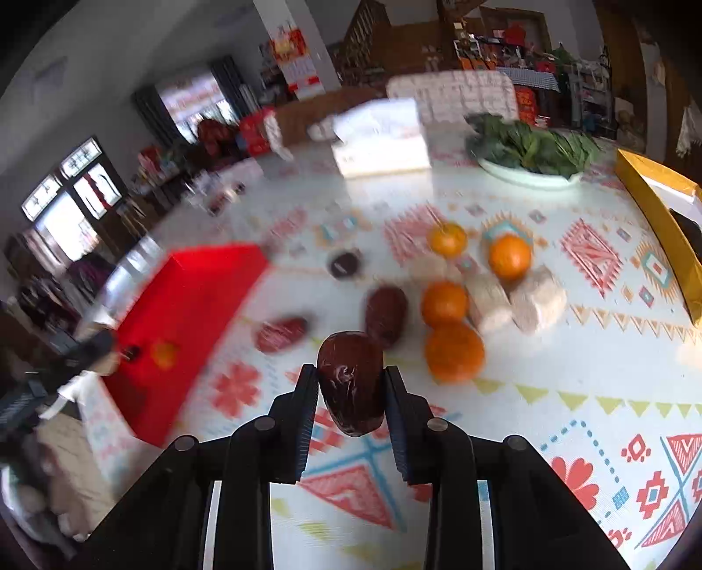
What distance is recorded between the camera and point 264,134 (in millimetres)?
2305

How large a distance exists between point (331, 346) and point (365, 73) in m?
3.915

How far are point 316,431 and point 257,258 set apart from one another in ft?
0.632

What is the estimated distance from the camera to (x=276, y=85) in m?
2.074

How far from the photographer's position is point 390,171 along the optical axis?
36.6cm

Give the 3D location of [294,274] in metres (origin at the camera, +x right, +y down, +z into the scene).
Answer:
(-0.054, -0.029, 0.274)

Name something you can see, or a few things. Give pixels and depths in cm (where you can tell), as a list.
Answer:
- yellow box (662,219)
- reddish date (281,335): 19.7 cm
- dark round fruit (345,262): 23.0 cm
- white tissue box (379,145): 33.7 cm

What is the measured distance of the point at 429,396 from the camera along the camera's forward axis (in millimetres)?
154

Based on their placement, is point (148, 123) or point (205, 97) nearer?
point (148, 123)

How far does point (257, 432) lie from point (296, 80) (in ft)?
9.438

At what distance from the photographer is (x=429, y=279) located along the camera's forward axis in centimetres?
19.5

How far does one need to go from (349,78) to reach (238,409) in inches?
138.24

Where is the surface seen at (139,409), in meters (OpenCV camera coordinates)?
(-0.230, 0.118, 0.216)

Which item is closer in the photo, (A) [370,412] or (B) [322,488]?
(A) [370,412]

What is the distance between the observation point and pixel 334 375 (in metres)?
0.113

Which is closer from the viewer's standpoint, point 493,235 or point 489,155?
point 493,235

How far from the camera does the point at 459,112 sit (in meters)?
0.616

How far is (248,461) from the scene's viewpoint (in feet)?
0.197
